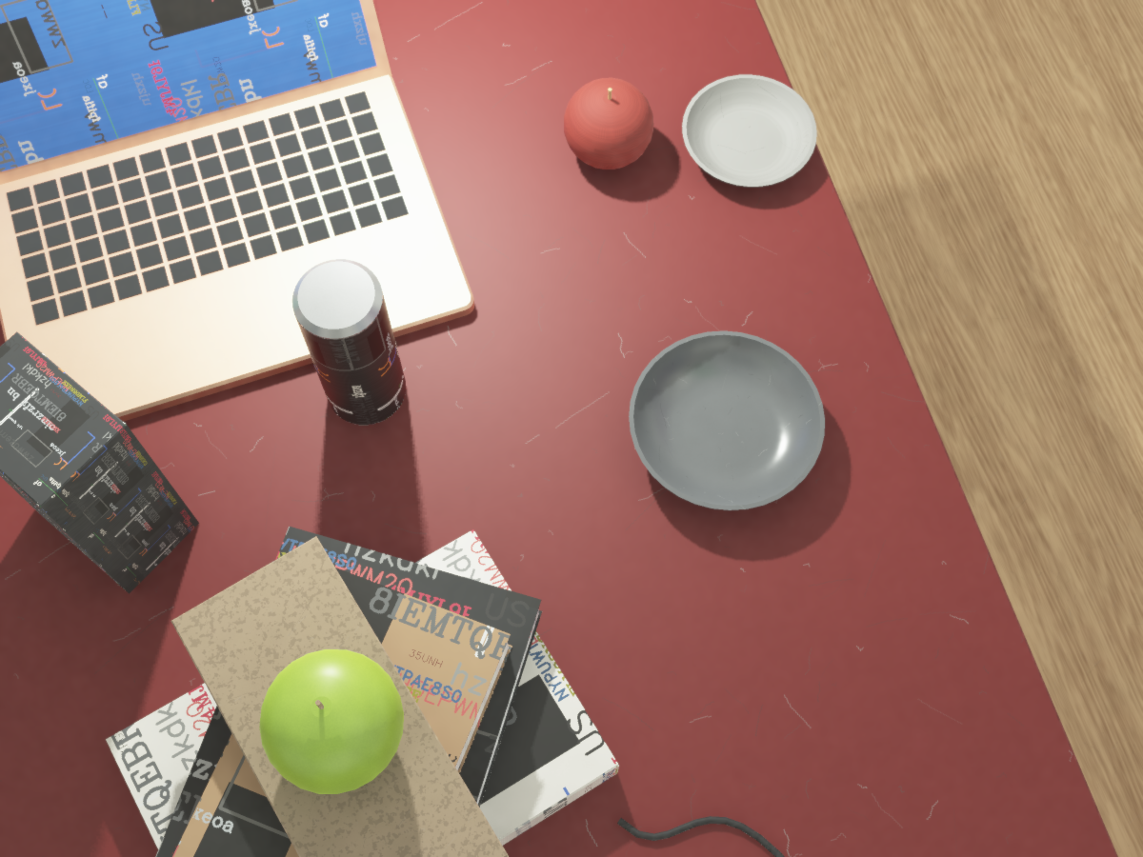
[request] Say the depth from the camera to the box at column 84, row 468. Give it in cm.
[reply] 74.0 cm
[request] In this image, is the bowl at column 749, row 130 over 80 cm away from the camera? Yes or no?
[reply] Yes
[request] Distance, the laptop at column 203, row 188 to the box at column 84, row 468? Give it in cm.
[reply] 30.8 cm
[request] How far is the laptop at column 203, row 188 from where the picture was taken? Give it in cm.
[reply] 98.1 cm
